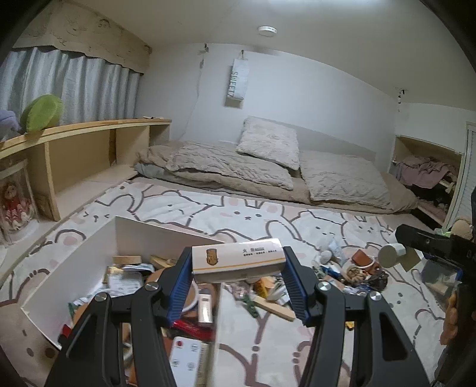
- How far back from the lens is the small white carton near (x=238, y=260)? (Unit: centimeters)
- It's 10.5 centimeters away.
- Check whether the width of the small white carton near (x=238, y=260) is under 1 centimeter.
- No.
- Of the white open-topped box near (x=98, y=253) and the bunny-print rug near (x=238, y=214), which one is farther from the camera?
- Looks like the bunny-print rug.
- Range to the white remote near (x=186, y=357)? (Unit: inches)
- It's about 6.7 inches away.
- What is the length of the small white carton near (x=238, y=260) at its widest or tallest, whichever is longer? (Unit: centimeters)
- Probably 5.6 centimeters.
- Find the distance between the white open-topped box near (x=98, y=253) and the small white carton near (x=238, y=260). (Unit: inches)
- Close to 13.5 inches.
